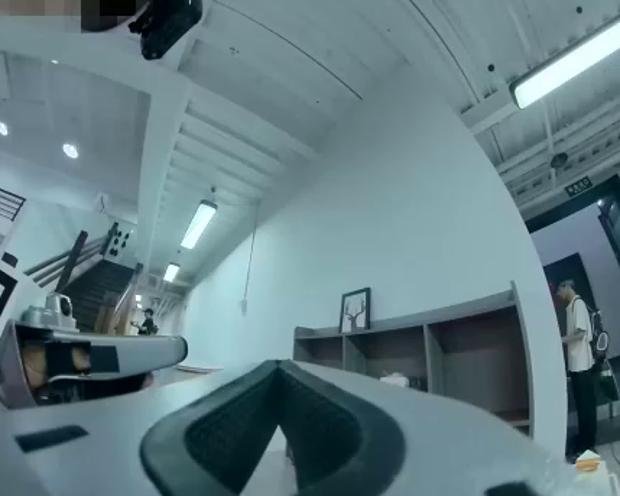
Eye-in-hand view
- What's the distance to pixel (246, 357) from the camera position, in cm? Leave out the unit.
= 153.4
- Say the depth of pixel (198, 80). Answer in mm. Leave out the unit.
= 1258
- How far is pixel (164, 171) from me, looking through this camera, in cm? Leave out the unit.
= 177.6
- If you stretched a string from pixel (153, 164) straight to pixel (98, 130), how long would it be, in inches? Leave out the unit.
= 49.6
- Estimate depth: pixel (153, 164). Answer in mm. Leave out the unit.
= 1680
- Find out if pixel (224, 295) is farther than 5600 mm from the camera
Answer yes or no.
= No
